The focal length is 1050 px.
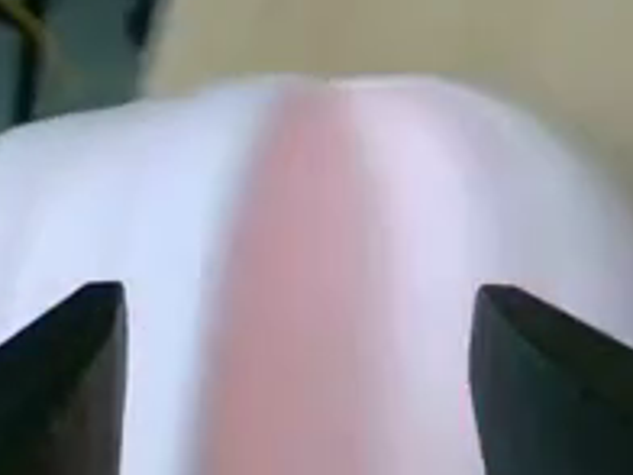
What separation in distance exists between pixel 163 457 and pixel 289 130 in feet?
0.157

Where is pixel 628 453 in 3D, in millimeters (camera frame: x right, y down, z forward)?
(21, 15, 77)

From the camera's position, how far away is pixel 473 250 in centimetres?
13.7

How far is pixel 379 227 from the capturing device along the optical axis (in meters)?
0.143

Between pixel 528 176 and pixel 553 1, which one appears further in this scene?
pixel 553 1

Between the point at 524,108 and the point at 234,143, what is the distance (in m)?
0.052

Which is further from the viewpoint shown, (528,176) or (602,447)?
(528,176)

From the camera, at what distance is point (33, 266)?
0.534 ft

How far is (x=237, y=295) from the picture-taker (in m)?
0.135

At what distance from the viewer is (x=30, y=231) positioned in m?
0.167

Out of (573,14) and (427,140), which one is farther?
(573,14)

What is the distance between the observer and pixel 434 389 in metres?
0.134

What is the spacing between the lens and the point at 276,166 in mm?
143

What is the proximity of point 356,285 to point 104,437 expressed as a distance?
0.195 feet

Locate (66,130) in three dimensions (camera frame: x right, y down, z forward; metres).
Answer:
(-0.045, -0.019, 0.184)

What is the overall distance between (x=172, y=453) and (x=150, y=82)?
16.2 centimetres

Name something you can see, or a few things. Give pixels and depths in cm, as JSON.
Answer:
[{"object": "pink foam", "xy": [279, 298], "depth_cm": 13.5}]

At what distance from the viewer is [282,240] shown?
13.8cm
